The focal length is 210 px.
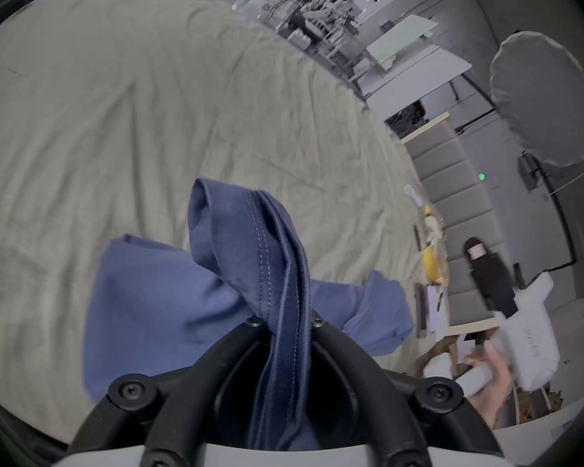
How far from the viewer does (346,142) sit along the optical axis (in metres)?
0.492

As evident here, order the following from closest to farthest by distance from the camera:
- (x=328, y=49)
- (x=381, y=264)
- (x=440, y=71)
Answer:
(x=381, y=264)
(x=440, y=71)
(x=328, y=49)

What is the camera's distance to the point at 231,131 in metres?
0.251

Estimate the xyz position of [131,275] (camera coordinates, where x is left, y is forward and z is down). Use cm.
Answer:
(12.9, 13.1, 3.6)

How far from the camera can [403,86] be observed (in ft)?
7.266

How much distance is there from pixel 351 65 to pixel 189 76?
18.122 feet

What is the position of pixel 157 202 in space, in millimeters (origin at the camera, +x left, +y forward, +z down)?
(127, 166, -28)

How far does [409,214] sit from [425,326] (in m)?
0.384

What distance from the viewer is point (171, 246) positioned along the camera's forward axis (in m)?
0.166

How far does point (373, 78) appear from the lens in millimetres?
2881

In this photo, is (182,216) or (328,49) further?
(328,49)

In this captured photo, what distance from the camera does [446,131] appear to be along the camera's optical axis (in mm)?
884

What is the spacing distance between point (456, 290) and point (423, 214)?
1.327 ft

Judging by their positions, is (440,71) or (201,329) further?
(440,71)

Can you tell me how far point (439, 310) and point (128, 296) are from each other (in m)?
0.877

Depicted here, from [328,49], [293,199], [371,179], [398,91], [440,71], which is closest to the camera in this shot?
[293,199]

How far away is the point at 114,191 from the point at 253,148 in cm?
18.9

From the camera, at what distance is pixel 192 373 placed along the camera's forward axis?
0.054 metres

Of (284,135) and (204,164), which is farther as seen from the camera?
(284,135)

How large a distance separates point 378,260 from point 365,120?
2.011ft

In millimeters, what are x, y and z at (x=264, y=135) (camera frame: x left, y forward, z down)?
(42, 293, -153)

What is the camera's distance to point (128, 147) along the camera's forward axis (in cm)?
15.4

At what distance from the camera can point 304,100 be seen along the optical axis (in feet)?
1.411
